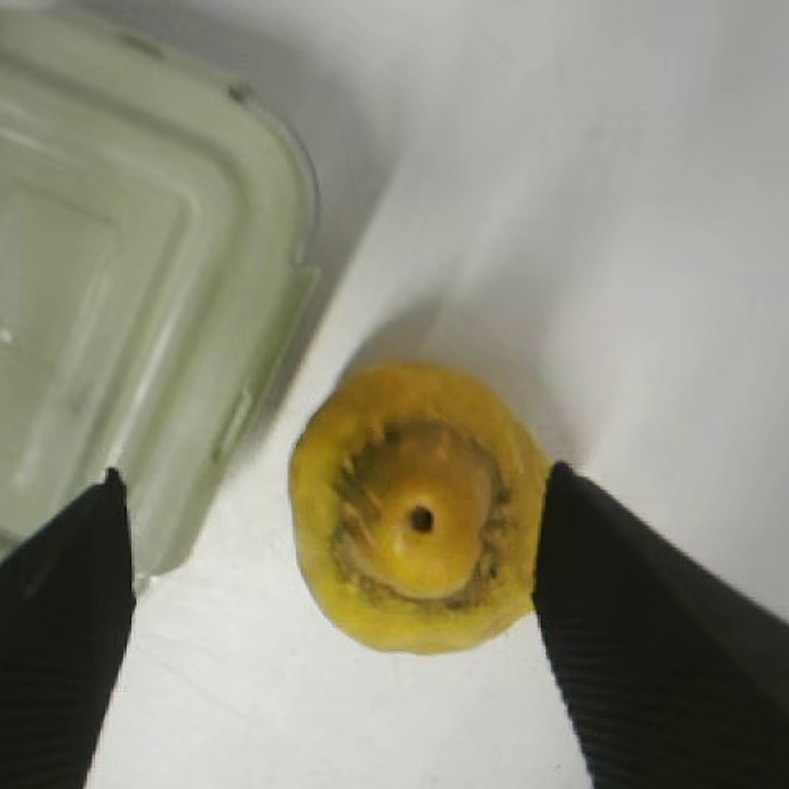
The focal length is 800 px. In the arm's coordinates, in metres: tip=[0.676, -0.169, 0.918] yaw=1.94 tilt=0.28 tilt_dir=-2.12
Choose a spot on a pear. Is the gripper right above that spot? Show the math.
Pear: at (419, 502)
Where the gripper would land: (369, 440)
Gap right in the image ≈ 0.012 m
Gap up in the image ≈ -0.006 m
Image right, in the arm's axes = (cos(yaw), sin(yaw)) = (cos(1.94), sin(1.94)) = (-0.361, 0.933)
Image up, in the arm's axes = (-sin(yaw), cos(yaw)) = (-0.933, -0.361)
Move = gap right × image right + gap up × image up = 0.012 × (-0.361, 0.933) + (-0.006) × (-0.933, -0.361) = (0.001, 0.013) m
Goal = tip + move = (0.676, -0.169) + (0.001, 0.013) = (0.677, -0.156) m
Distance to move = √(0.001² + 0.013²) = 0.013 m
Lined up (within 0.02 m)? 0.013 < 0.02, so yes
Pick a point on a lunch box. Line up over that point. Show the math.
Lunch box: at (27, 329)
Where the gripper would land: (369, 440)
Gap right in the image ≈ -0.077 m
Gap up in the image ≈ 0.021 m
Image right, in the arm's axes = (cos(yaw), sin(yaw)) = (cos(1.94), sin(1.94)) = (-0.361, 0.933)
Image up, in the arm's axes = (-sin(yaw), cos(yaw)) = (-0.933, -0.361)
Move = gap right × image right + gap up × image up = -0.077 × (-0.361, 0.933) + 0.021 × (-0.933, -0.361) = (0.008, -0.079) m
Goal = tip + move = (0.676, -0.169) + (0.008, -0.079) = (0.684, -0.248) m
Distance to move = √(0.008² + (-0.079)²) = 0.079 m
Lined up before moving (within 0.02 m)? 0.079 ≥ 0.02, so no
